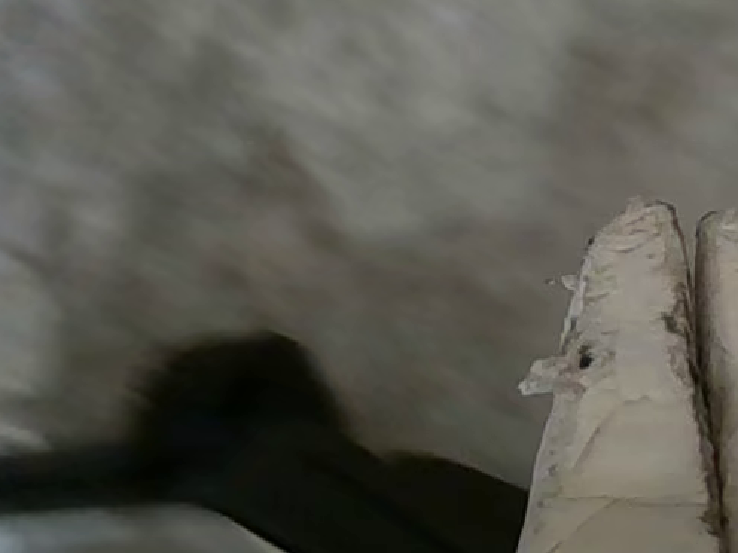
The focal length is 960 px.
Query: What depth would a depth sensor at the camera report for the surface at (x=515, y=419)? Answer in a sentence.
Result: Its depth is about 23.4 inches.
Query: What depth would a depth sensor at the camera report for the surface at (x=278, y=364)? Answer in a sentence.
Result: Its depth is about 23.4 inches.
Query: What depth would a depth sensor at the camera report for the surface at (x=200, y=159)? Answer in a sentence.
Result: Its depth is about 24.7 inches.
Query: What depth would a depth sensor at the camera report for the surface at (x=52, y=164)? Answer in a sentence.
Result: Its depth is about 26.3 inches.
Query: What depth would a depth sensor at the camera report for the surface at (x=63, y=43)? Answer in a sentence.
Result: Its depth is about 25.2 inches.
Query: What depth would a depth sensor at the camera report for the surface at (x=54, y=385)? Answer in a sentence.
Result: Its depth is about 28.3 inches.
